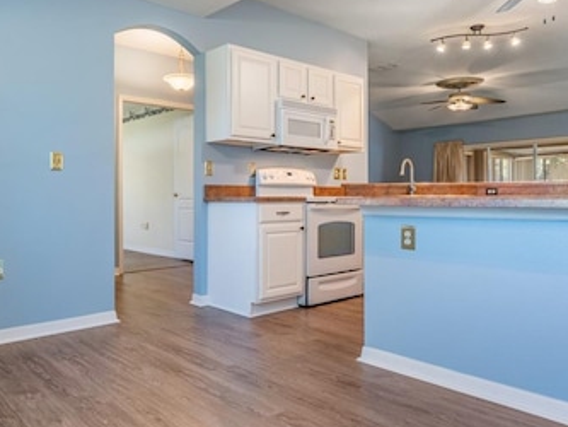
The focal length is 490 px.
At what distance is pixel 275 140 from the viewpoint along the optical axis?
4250mm

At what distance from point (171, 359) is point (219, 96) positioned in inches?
86.1

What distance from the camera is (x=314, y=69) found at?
456cm

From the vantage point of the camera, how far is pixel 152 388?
2242 millimetres

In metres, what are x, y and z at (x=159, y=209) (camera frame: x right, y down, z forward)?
(-1.98, -0.06, 7.46)

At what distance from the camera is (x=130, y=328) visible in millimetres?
3261

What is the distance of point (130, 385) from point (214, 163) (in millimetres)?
2247

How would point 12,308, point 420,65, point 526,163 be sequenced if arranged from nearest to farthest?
point 12,308 < point 420,65 < point 526,163

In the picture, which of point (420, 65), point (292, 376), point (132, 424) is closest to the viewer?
point (132, 424)

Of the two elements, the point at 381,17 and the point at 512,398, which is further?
the point at 381,17

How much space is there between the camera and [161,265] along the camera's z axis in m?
6.33

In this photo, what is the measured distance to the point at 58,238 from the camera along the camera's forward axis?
3150 mm

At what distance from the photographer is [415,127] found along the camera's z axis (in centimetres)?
967

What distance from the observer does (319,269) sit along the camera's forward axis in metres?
4.13

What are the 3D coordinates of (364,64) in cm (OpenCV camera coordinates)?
(84, -161, 540)

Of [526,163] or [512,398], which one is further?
[526,163]

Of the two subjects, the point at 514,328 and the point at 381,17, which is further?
the point at 381,17

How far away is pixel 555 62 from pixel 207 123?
4.83 m

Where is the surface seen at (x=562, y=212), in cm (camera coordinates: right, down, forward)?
(111, 0, 207)

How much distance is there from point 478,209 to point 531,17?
3.49 m

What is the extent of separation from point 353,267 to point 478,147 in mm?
5717

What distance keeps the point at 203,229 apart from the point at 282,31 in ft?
6.54

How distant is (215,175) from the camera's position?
13.6ft
